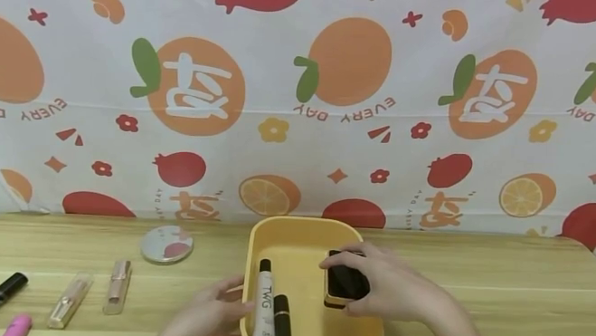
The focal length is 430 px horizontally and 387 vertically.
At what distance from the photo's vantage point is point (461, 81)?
0.576 metres

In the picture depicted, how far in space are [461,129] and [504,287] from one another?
27.3 cm

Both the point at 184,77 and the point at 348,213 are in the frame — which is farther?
the point at 348,213

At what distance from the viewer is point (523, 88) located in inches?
24.01

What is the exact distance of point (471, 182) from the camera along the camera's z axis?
717 mm

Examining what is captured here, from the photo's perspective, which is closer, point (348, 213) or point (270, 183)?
point (270, 183)

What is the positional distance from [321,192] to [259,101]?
0.208m

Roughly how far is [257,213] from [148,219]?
0.180 meters

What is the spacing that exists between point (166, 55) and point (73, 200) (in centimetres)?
32.7

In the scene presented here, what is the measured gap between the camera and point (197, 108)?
0.562m

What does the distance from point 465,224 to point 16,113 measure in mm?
729

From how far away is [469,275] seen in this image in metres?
0.678

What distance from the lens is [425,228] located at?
776 mm

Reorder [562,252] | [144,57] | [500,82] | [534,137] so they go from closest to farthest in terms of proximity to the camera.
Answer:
1. [144,57]
2. [500,82]
3. [534,137]
4. [562,252]

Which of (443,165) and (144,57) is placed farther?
(443,165)

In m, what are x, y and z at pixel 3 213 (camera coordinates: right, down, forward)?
(-0.459, 0.077, 0.669)

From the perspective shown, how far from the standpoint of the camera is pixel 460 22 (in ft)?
1.691

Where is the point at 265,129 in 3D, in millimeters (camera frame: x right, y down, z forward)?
(-45, -60, 593)

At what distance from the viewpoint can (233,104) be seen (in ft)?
1.849

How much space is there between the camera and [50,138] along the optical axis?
58.0cm

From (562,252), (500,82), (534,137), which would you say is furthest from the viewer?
(562,252)

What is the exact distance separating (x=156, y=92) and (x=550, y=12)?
1.698 feet

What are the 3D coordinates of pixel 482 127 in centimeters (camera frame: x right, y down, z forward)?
(27.8, -6.8, 64.3)
